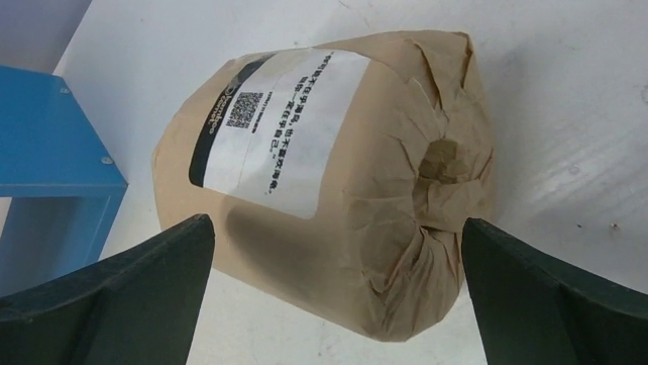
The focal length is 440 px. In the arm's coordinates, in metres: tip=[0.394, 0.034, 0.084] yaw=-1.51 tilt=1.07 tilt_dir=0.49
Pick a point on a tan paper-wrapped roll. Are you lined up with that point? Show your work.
Tan paper-wrapped roll: at (323, 147)
Spot straight below the gripper: (337, 225)
Gap right in the image ~ 0.012 m (measured in the arm's xy plane; from this camera angle, the point appears left of the landing spot)
Gap up in the image ~ 0.024 m
Image right, in the arm's axes = (cos(yaw), sin(yaw)) = (cos(-1.51), sin(-1.51)) = (0.061, -0.998)
Image up, in the arm's axes = (-sin(yaw), cos(yaw)) = (0.998, 0.061)
Move = gap right * image right + gap up * image up = 0.012 * (0.061, -0.998) + 0.024 * (0.998, 0.061) = (0.025, -0.011) m
Target = tip + move = (0.394, 0.034) + (0.025, -0.011) = (0.419, 0.023) m
Distance to move = sqrt(0.025**2 + (-0.011)**2) = 0.027 m
Lined up (within 0.02 m)? 0.027 >= 0.02, so no
